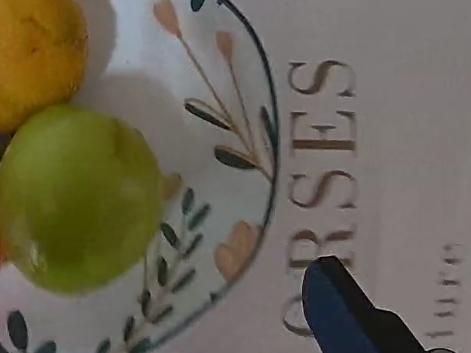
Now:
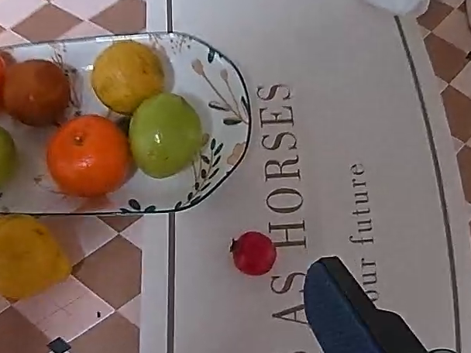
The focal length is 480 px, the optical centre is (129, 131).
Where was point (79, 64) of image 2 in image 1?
out of view
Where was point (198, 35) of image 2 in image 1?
out of view
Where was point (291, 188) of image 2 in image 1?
hidden
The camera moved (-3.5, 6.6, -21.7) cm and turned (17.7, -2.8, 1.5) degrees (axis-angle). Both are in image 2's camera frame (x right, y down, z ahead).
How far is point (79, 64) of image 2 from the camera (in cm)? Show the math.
In image 1: out of view, so can't triangulate
Estimated depth ~ 42.3 cm
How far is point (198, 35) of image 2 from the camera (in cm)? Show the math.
In image 1: out of view, so can't triangulate
Estimated depth ~ 43.4 cm
